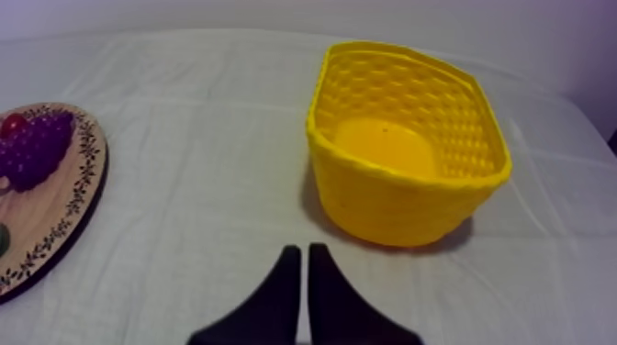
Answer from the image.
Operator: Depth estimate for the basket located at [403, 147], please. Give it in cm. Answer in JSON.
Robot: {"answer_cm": 43}
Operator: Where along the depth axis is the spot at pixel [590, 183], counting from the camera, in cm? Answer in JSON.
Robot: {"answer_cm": 45}
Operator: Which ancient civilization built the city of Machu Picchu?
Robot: Machu Picchu was built by the Inca civilization.
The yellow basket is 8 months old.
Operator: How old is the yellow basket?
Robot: The yellow basket is 8 months old.
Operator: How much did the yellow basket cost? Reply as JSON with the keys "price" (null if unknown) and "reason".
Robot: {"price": null, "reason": "The photo does not show what the basket cost."}
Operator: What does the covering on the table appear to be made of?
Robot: Fabric or a similar sheet
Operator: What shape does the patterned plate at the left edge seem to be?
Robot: Round
